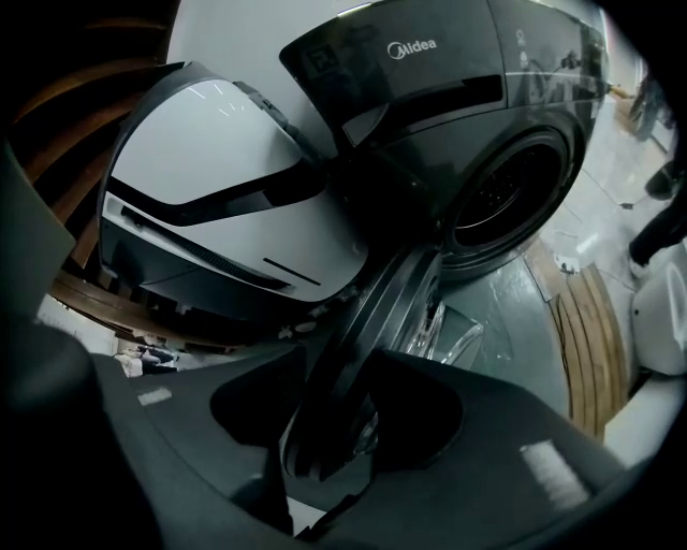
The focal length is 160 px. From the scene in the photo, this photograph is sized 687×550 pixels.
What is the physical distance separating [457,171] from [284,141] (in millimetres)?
371

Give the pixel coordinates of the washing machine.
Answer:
(505,129)

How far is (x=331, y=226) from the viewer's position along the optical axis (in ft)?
1.533

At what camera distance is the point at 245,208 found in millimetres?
312

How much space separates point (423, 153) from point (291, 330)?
38.78 inches

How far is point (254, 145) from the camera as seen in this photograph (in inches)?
10.22

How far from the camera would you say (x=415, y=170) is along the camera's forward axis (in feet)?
0.589

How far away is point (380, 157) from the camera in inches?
6.51

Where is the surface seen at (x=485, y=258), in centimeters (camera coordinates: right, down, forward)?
(48.6, -4.3, 44.3)

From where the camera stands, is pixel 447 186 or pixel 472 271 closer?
pixel 447 186

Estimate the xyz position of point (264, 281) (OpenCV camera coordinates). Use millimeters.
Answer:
(-243, 35, 482)

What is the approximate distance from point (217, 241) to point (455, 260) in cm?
65.1

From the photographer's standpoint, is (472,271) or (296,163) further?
(472,271)

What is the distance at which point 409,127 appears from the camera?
0.438ft

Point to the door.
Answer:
(399, 297)

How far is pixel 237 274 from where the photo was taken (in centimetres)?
41.9

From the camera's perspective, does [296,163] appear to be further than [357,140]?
Yes

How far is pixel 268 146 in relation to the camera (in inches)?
11.01

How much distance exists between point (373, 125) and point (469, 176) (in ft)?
0.553
